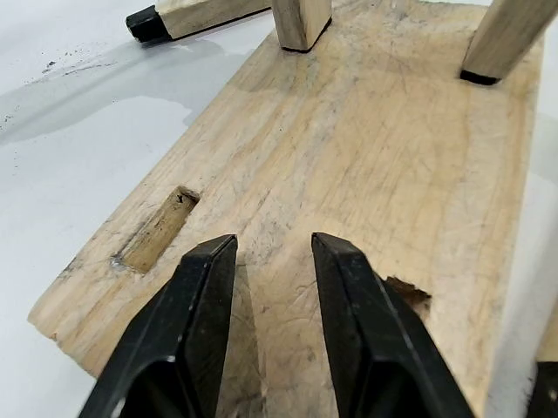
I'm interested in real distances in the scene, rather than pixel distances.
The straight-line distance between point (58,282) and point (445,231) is 0.149 m.
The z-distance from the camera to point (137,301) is 0.098 m.
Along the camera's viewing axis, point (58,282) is 0.104 m out.
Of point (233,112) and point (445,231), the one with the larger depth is point (233,112).
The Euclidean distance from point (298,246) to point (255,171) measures 0.042 m.
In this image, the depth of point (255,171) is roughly 0.123 m.
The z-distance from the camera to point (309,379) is 0.081 m.
